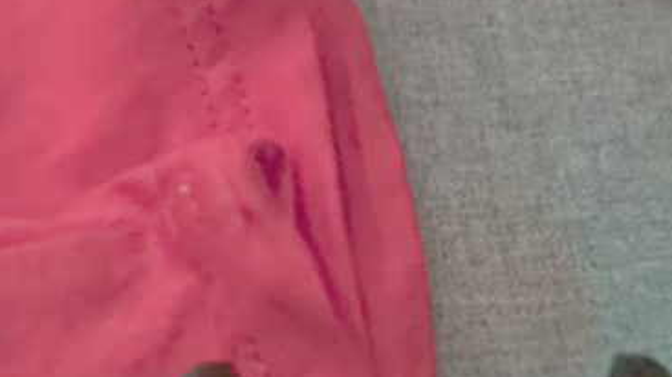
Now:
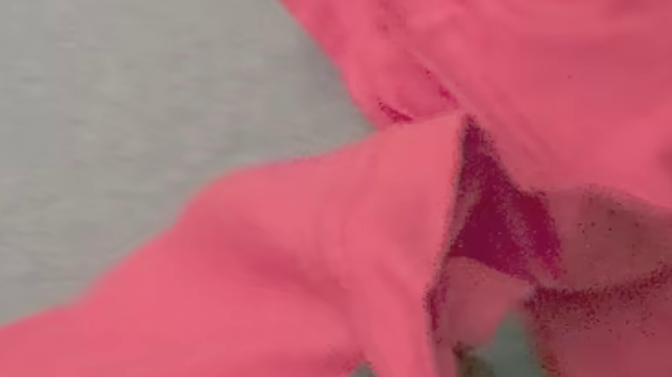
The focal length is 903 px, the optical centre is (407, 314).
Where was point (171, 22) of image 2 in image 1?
out of view
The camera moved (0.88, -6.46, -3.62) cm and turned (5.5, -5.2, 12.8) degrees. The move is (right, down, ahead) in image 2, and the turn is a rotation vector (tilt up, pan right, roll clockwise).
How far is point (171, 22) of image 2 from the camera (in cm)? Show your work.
In image 1: out of view, so can't triangulate
Depth ≈ 26.7 cm
